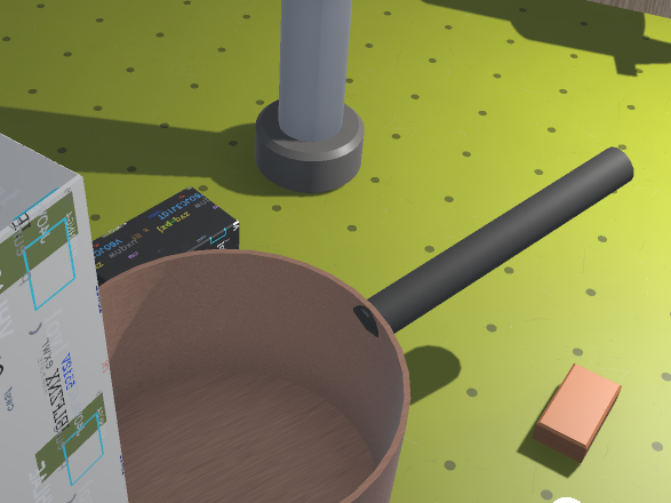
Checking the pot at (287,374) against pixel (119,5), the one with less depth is the pot at (287,374).
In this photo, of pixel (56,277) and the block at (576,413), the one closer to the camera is pixel (56,277).
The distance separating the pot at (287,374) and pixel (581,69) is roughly 40.2 centimetres.
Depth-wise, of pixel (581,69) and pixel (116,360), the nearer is pixel (116,360).
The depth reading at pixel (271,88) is 80.5 centimetres.
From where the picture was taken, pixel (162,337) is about 56.7 centimetres away.
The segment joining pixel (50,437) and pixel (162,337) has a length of 25.1 centimetres.
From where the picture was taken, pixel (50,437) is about 31.7 centimetres away.
